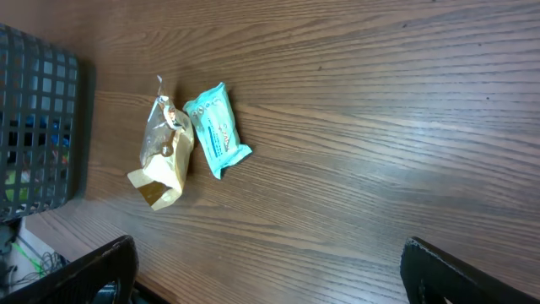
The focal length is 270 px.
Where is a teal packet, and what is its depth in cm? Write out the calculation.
Position in the image: (208, 111)
Edges: (202, 93), (234, 164)
Apparent size = √((234 − 202)² + (164 − 93)²) = 78 px
Physical size ≈ 12.0 cm
Distance = focal length × physical size ÷ apparent size = 270 × 12.0 ÷ 78 = 41.5 cm
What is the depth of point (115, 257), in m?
0.082
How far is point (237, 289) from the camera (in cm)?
41.7
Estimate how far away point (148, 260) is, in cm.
52.7
